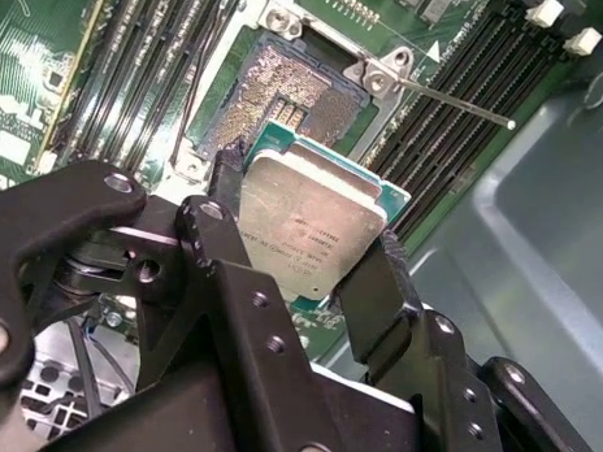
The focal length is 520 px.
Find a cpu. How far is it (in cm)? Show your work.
Pixel: (302, 211)
Edge pixels: (242, 183), (363, 253)
Size in the image = sqrt((363 - 242)^2 + (253 - 183)^2) = 140 px
True size ≈ 4.2 cm
Depth = focal length * true size / size in the image = 520 * 4.2 / 140 = 15.6 cm
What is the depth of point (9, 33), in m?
0.20
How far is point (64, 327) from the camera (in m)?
0.29
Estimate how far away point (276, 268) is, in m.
0.16
